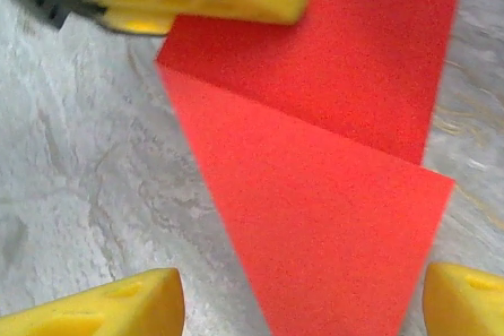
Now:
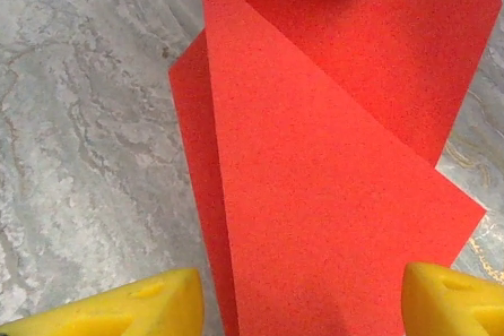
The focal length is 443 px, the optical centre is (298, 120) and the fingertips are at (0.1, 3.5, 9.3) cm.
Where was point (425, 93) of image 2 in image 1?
[396, 87]
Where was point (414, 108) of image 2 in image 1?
[388, 105]
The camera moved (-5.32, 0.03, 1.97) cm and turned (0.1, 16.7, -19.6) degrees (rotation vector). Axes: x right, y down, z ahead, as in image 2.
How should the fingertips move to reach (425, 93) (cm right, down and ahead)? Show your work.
Same point in image 1: (396, 87)
Lens distortion: small
Without the rotation = (396, 87) rotated by (-0.1, -16.7, 19.6) degrees = (273, 101)
Disparity in x = 273 − 425 = -152 px
Pixels from centre = 273 − 298 = -25 px
Depth = (focal length × move right − pixels from centre × move ahead) / disparity = (443 × (-5.32) − (-25) × 1.97) / (-152) = (-2356.76 − (-49.25)) / (-152) = -2307.51 / (-152) = 15.2 cm
Right of the camera = (x − centre x) × depth / focal length = (425 − 298) × 15.2 / 443 = 4.4 cm
Down from the camera = (y − centre y) × depth / focal length = (93 − 120) × 15.2 / 443 = -0.9 cm
Offset = (right, down, depth) − fingertips = (4.4, -0.9, 15.2) − (0.1, 3.5, 9.3) = (4.3, -4.4, 5.9) cm
Is that point where the fingertips would close? no
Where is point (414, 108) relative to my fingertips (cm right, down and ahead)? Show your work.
Same point in image 1: (388, 105)
Lens distortion: small
Without the rotation = (388, 105) rotated by (-0.1, -16.7, 19.6) degrees = (260, 115)
Disparity in x = 260 − 414 = -154 px
Pixels from centre = 260 − 298 = -38 px
Depth = (focal length × move right − pixels from centre × move ahead) / disparity = (443 × (-5.32) − (-38) × 1.97) / (-154) = (-2356.76 − (-74.86)) / (-154) = -2281.9 / (-154) = 14.8 cm
Right of the camera = (x − centre x) × depth / focal length = (414 − 298) × 14.8 / 443 = 3.9 cm
Down from the camera = (y − centre y) × depth / focal length = (108 − 120) × 14.8 / 443 = -0.4 cm
Offset = (right, down, depth) − fingertips = (3.9, -0.4, 14.8) − (0.1, 3.5, 9.3) = (3.8, -3.9, 5.5) cm
Is that point where the fingertips would close? no
